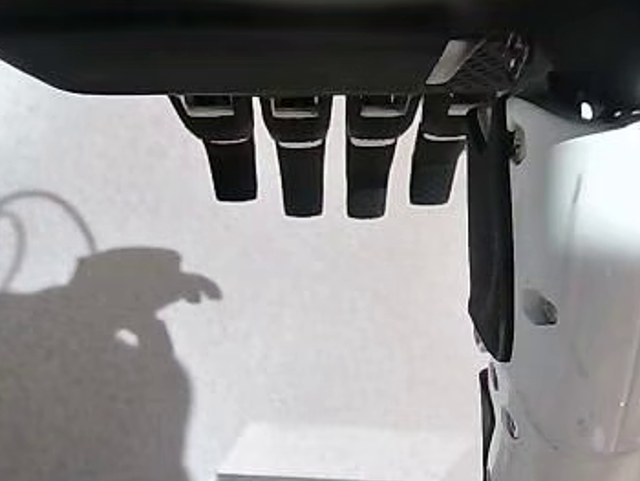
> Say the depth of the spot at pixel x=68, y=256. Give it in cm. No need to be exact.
57 centimeters
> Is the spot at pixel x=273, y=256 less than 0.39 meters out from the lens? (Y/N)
N
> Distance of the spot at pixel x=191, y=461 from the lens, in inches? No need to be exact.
22 inches
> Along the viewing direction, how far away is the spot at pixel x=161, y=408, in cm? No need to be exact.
57 centimeters
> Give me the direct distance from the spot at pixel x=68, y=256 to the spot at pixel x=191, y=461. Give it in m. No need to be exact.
0.22 meters
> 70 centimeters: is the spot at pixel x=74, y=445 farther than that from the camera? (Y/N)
N
